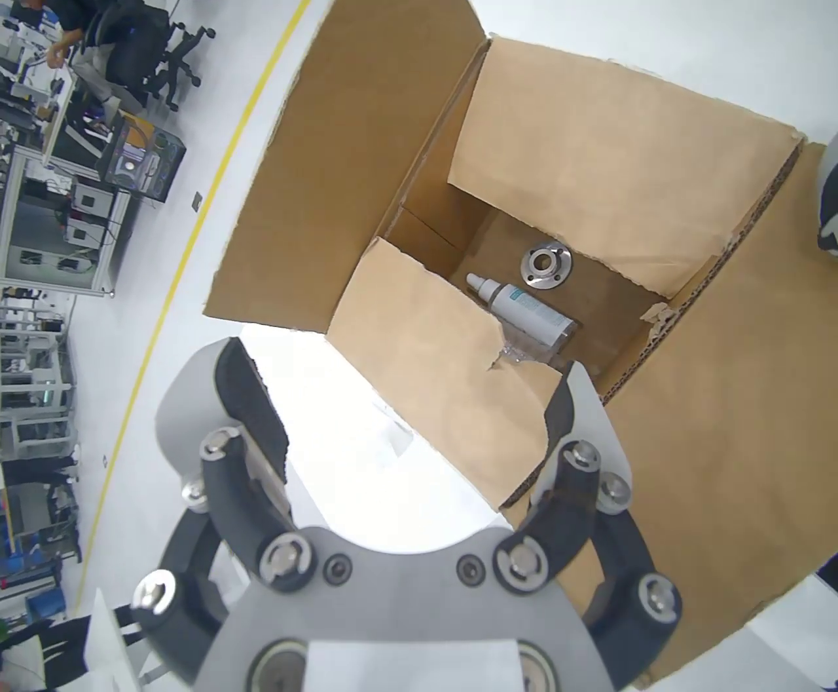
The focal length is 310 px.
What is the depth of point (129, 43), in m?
1.995
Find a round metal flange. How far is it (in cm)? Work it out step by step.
Position in the image: (545, 265)
Edge pixels: (539, 245), (553, 288)
Apparent size = sqrt((553 - 539)^2 + (288 - 245)^2) = 45 px
Actual size ≈ 5.1 cm
Distance = focal length * actual size / apparent size = 310 * 5.1 / 45 = 35.1 cm
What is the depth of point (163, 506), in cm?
220.2
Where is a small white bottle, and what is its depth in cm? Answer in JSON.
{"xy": [524, 311], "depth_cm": 34.7}
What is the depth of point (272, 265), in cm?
25.7
